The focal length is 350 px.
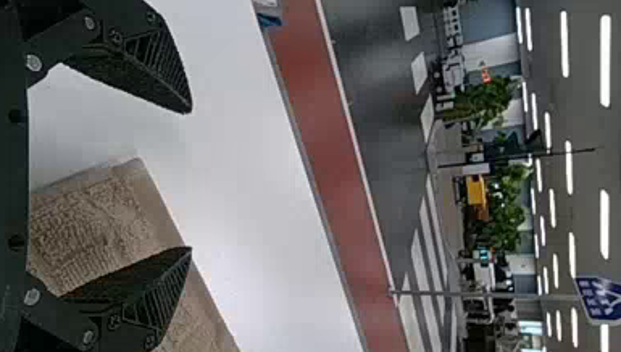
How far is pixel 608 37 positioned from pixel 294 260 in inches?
240.66

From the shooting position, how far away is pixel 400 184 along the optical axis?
435.1 centimetres

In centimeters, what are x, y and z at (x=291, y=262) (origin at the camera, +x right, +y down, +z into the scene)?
(-2.0, 8.9, 36.0)

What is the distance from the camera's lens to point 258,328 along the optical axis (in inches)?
11.97

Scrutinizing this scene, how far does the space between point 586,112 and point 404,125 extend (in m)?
3.662

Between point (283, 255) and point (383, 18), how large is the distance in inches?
190.13

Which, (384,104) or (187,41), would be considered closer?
(187,41)

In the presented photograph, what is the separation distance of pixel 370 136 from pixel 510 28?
12.655m

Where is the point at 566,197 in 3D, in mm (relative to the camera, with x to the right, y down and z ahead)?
(5932, 504, 7817)

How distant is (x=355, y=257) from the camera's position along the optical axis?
277.6 centimetres

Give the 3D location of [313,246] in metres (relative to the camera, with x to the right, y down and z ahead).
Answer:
(0.004, 0.081, 0.404)

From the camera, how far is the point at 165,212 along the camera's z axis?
215 millimetres

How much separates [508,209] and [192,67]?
37.876 feet

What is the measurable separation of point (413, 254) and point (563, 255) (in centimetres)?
653.6

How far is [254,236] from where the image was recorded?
0.312 metres

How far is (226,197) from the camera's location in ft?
0.944

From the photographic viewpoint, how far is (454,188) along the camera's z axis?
8.939 m

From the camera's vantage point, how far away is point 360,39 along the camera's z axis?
11.753ft

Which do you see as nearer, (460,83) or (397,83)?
(397,83)

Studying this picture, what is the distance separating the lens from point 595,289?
8.518 feet

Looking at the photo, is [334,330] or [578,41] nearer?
[334,330]

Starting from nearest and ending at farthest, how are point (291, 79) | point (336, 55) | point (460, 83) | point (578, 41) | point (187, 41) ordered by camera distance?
point (187, 41) → point (291, 79) → point (336, 55) → point (578, 41) → point (460, 83)

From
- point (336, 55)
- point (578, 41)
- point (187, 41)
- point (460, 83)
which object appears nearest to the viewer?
point (187, 41)
